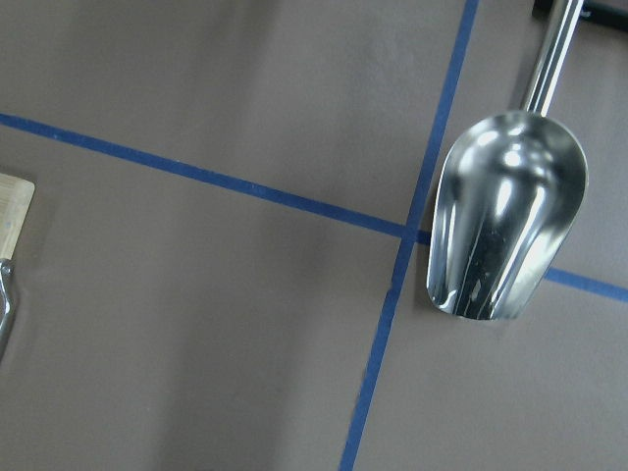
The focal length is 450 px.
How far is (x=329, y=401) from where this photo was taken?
13.33 inches

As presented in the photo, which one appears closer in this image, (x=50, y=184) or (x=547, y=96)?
(x=547, y=96)

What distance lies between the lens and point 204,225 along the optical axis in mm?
351

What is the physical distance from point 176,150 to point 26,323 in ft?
0.573

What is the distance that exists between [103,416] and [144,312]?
82mm

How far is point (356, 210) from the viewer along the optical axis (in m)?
0.351

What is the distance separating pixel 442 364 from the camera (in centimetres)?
34.0

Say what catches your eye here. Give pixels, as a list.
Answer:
- metal scoop (505, 216)

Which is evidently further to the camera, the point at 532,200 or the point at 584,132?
the point at 584,132

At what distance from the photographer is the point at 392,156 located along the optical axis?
0.355 meters

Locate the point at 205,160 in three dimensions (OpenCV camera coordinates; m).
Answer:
(-0.086, -0.058, 0.356)

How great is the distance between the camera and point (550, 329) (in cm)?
34.1

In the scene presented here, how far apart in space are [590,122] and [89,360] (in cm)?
42.7

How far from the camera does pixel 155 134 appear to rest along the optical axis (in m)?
0.358

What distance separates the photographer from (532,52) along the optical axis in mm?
362

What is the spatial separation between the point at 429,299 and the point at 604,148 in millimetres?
182

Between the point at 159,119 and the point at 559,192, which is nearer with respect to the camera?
the point at 559,192

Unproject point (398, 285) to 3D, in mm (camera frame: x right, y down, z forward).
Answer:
(64, 39, 346)
